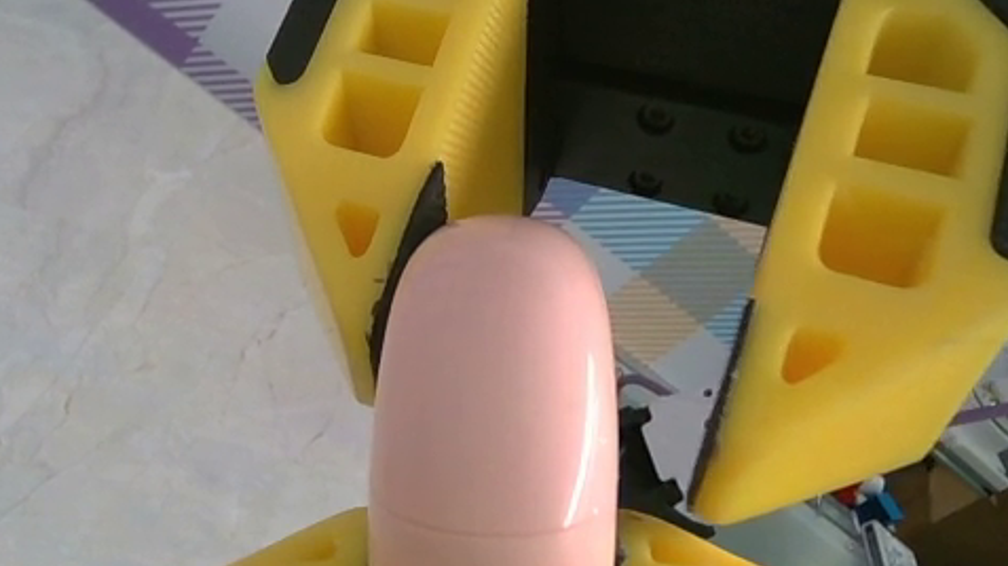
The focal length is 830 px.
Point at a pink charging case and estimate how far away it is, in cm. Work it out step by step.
Position in the image: (497, 423)
Edges: (370, 479), (618, 479)
Size in the image = 618 - 370 = 248 px
Actual size ≈ 1.9 cm
Depth = focal length * actual size / size in the image = 830 * 1.9 / 248 = 6.4 cm
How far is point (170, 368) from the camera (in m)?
0.471
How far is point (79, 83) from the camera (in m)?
0.566
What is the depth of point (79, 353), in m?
0.439
